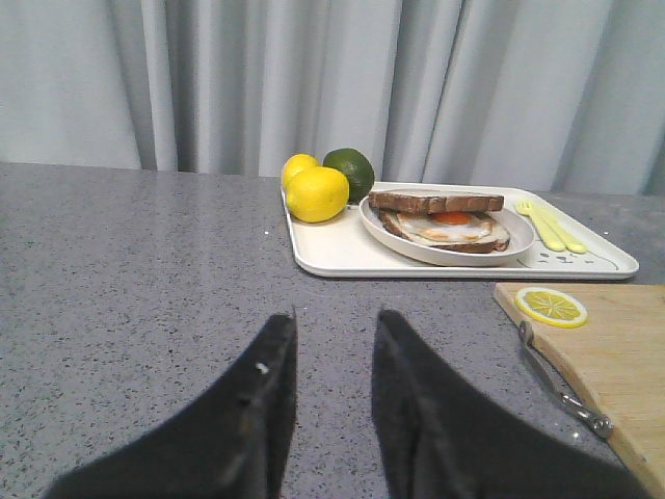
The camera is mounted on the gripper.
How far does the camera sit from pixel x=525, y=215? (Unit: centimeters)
about 68.2 centimeters
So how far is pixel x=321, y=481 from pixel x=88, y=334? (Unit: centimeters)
about 20.7 centimeters
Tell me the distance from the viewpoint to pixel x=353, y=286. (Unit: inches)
about 18.9 inches
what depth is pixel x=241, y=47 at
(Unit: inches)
about 28.1 inches
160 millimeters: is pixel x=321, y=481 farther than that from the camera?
yes
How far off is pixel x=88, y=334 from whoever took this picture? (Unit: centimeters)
about 37.7 centimeters
